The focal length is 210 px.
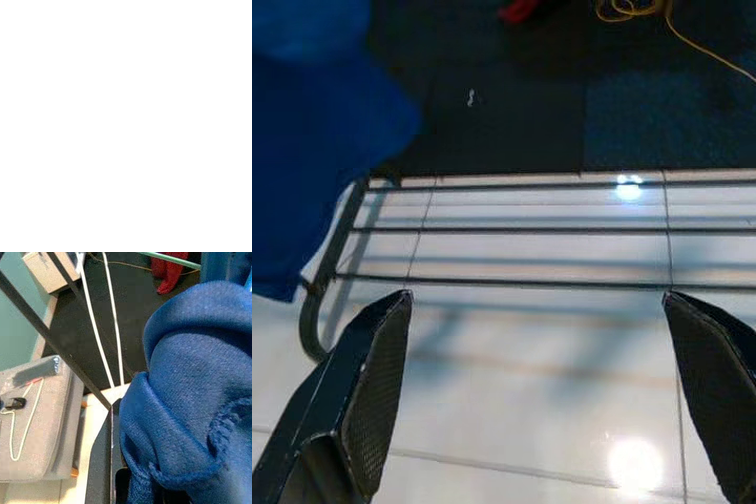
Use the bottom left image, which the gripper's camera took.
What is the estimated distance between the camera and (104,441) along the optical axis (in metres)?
0.08

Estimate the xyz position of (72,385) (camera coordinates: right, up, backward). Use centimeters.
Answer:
(-21.7, -2.9, -86.0)

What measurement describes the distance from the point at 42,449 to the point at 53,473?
110 mm

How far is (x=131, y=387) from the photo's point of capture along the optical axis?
0.07 metres

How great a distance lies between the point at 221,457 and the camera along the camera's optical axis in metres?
0.06

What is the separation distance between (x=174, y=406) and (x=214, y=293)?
3.4 cm

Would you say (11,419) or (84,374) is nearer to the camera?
(84,374)

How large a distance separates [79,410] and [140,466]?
0.88 metres

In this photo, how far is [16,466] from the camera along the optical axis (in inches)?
27.62

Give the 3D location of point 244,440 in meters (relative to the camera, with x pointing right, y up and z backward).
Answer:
(0.033, -0.018, -0.063)

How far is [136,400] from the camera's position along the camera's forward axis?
0.220ft

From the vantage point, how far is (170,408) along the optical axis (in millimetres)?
62

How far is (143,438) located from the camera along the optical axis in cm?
6.3

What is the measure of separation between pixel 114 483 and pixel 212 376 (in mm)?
41

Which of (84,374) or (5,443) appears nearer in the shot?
(84,374)

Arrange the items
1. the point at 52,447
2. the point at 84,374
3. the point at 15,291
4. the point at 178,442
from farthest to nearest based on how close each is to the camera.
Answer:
the point at 52,447
the point at 84,374
the point at 15,291
the point at 178,442

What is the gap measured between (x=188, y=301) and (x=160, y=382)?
0.081 feet

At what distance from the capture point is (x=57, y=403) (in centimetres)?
77.8

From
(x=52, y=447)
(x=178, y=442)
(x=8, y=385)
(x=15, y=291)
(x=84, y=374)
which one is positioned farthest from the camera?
(x=8, y=385)

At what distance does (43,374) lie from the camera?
2.829 ft

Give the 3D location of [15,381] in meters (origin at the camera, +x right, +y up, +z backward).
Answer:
(-0.487, -0.015, -0.914)

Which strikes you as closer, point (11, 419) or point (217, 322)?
point (217, 322)

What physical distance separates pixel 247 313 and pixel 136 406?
3.9cm
